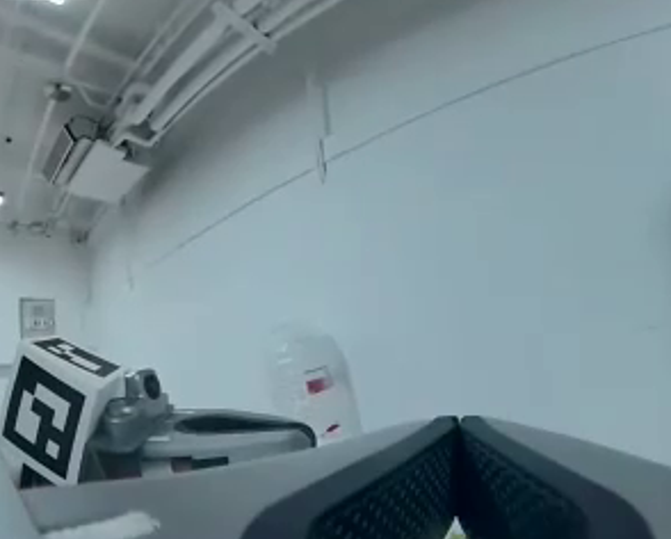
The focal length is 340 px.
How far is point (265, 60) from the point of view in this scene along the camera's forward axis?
2327 mm

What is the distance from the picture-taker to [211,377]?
7.888ft

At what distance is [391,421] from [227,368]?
1.24m

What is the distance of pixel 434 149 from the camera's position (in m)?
1.36

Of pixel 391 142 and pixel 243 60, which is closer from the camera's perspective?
pixel 391 142

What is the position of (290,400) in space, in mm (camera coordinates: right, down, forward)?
(-205, 548, 1485)

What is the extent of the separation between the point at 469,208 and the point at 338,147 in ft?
2.63

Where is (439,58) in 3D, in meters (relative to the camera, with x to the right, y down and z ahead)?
(0.414, -0.976, 1.380)

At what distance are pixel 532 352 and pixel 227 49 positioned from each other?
81.15 inches

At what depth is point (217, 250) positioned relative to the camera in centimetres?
240.4

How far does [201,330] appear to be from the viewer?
8.188 feet

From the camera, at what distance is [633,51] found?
0.80 metres

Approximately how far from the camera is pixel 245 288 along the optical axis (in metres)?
2.16

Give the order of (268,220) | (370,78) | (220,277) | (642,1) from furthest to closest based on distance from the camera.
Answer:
(220,277)
(268,220)
(370,78)
(642,1)

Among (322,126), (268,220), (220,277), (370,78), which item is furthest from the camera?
(220,277)

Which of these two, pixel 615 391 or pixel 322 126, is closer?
pixel 615 391

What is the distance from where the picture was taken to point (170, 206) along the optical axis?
3.02 metres

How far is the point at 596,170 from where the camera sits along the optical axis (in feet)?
2.98

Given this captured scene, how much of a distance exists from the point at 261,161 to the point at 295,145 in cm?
30.8

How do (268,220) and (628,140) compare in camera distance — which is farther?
(268,220)

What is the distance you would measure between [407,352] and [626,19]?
164.8 centimetres

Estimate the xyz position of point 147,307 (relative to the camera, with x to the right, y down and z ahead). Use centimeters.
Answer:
(-172.8, 33.9, 323.5)

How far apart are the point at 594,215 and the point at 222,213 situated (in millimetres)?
2200
